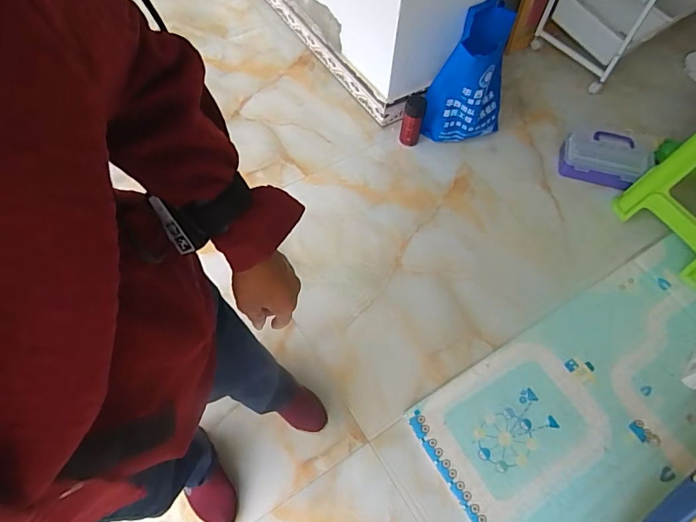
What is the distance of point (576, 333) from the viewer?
1.21 metres

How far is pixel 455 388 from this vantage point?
1.12 meters

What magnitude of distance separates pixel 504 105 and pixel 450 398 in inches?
48.45

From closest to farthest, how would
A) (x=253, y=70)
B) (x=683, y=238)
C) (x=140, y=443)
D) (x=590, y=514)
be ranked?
1. (x=140, y=443)
2. (x=590, y=514)
3. (x=683, y=238)
4. (x=253, y=70)

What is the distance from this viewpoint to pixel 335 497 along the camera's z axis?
100.1 centimetres

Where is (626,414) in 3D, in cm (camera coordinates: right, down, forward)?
(72.5, 39.8, 110.7)

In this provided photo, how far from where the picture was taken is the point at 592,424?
1087 mm

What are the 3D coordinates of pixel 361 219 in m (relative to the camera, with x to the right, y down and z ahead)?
(0.045, -0.136, 1.393)

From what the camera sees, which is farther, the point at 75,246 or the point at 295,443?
the point at 295,443

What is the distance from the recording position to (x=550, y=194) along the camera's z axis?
4.889 ft

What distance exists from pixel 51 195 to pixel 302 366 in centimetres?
104.9

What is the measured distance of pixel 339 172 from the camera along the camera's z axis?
4.774 feet

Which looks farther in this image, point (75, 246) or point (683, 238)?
point (683, 238)

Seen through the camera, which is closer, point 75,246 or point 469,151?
point 75,246

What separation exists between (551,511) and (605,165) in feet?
3.58

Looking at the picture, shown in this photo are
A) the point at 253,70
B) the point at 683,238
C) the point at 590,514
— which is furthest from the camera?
the point at 253,70

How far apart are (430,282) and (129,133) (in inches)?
42.86

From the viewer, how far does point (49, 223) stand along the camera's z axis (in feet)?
0.56

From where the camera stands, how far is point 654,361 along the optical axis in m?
1.17

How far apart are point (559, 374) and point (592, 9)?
1424mm

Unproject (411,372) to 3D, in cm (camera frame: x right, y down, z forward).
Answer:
(17.1, 29.9, 114.5)

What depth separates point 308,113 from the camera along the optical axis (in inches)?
63.26

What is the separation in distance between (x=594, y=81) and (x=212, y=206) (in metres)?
1.91
